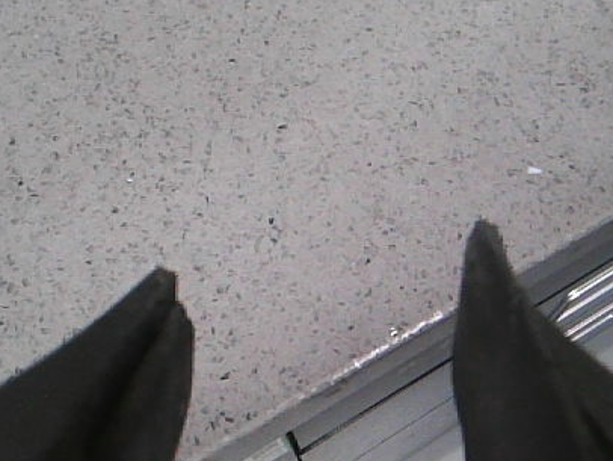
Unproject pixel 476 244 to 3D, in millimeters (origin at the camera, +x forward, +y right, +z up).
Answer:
(124, 28, -2)

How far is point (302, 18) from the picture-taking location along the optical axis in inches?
12.48

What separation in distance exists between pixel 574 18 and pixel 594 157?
0.224ft

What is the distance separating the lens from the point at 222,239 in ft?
0.916

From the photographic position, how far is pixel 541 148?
28.6 cm

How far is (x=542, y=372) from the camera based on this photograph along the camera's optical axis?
90 millimetres

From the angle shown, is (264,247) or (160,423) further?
(264,247)

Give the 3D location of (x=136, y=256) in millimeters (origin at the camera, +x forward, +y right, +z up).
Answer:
(279, -63, -9)

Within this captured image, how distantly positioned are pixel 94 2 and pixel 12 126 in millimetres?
68

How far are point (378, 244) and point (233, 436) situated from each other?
0.083 m

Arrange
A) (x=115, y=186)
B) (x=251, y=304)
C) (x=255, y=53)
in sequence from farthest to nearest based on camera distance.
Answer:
(x=255, y=53) > (x=115, y=186) > (x=251, y=304)

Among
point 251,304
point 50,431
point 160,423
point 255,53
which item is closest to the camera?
point 50,431

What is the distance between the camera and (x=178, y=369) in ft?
0.378

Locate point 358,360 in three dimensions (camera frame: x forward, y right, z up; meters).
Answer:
(0.260, 0.018, -0.044)

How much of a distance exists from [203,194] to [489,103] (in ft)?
0.396

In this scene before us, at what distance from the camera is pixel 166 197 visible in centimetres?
28.7

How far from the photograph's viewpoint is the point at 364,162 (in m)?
0.288

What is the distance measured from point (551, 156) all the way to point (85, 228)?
0.594 ft

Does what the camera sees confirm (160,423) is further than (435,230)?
No

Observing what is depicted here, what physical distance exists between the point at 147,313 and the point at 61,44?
249 millimetres

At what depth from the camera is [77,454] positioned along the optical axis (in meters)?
0.080

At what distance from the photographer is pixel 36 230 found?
0.285 metres

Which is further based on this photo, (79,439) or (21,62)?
(21,62)
